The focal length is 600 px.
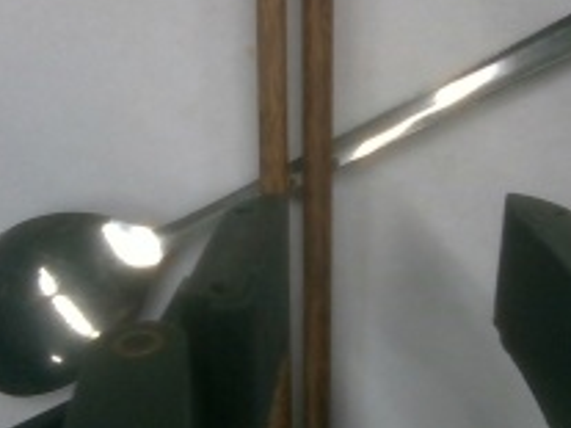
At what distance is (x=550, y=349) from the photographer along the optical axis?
80 mm

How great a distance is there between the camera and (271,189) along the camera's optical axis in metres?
0.134

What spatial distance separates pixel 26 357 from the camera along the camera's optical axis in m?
0.139

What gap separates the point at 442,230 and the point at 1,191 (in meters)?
0.103

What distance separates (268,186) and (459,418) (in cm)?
6.6

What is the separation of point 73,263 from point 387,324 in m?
0.072

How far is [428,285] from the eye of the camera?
5.22 inches

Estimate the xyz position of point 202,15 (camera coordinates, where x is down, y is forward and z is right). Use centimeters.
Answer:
(-4.7, 14.4, -1.9)

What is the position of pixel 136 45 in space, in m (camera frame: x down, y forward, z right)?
(-0.040, 0.145, -0.035)

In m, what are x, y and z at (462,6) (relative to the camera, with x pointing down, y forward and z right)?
(-0.049, 0.136, 0.041)

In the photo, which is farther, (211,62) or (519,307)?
(211,62)

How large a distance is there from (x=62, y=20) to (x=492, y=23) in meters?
0.102

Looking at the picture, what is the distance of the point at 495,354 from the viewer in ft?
0.426

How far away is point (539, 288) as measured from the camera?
0.083m

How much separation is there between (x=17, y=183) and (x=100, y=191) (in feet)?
0.065

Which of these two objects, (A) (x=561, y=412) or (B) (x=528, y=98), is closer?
(A) (x=561, y=412)

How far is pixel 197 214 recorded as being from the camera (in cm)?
14.0

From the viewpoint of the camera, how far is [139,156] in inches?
5.63

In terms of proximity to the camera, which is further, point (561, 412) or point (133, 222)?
point (133, 222)

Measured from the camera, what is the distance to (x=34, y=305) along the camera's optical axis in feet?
0.462

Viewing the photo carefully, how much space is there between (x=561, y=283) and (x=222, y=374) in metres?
0.045
